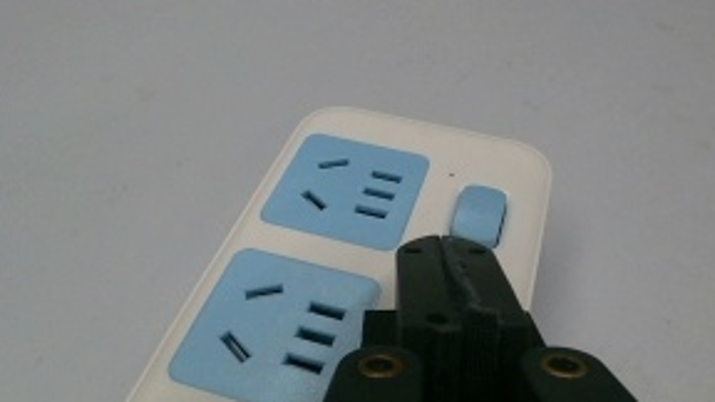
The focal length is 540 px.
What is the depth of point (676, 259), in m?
0.16
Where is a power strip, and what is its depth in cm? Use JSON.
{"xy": [381, 179], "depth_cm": 13.6}
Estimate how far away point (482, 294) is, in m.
0.09
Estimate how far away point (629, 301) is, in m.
0.15
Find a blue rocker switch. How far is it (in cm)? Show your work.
Location: (480, 209)
Endpoints: (455, 208), (503, 220)
Span in the image = sqrt((503 - 455)^2 + (220 - 208)^2) = 49 px
Physical span ≈ 1.2 cm
Depth = focal length * physical span / span in the image = 540 * 1.2 / 49 = 13.2 cm
